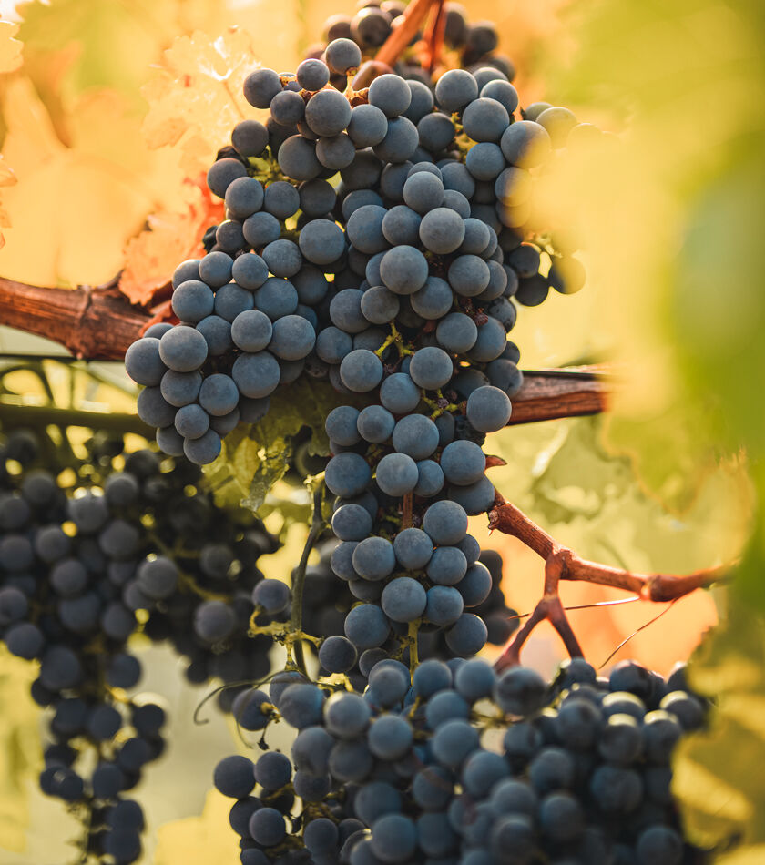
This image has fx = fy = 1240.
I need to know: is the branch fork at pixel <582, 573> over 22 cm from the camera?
Yep.
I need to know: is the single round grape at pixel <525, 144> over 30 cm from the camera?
Yep.
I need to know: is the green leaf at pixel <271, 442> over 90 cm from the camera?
Nope.
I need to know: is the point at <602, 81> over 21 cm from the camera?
Yep.
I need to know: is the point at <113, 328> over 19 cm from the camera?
Yep.
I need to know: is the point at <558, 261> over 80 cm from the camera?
Nope.
